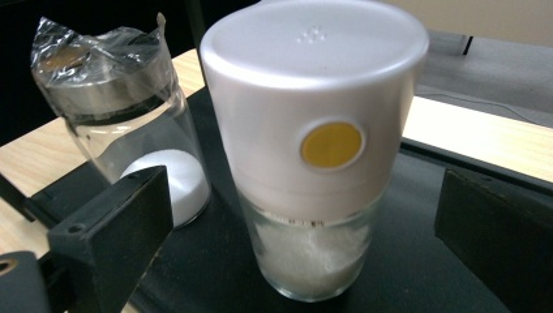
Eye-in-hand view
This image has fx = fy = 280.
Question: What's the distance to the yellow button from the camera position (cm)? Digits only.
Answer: 6.6

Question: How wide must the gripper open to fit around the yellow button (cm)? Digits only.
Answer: 1.4

